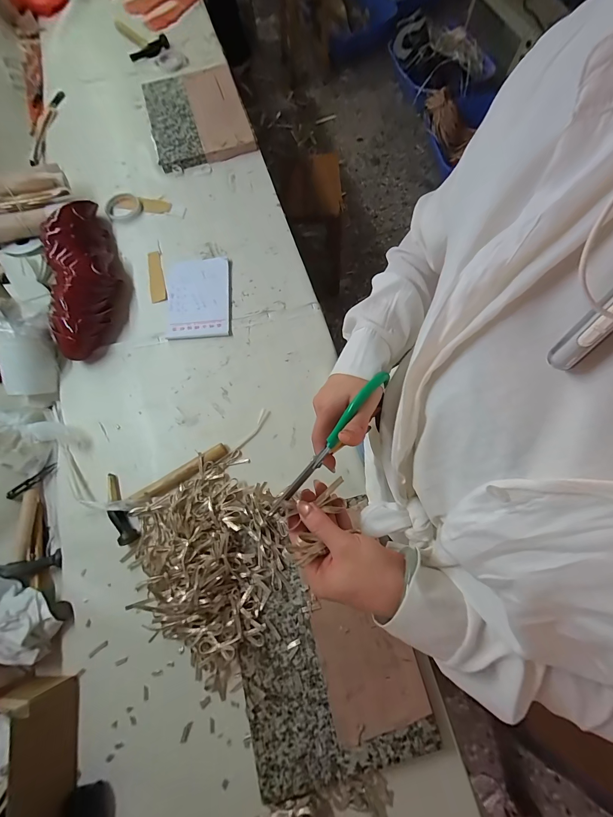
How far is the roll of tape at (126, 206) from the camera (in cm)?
82.9
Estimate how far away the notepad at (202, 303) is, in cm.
73.5
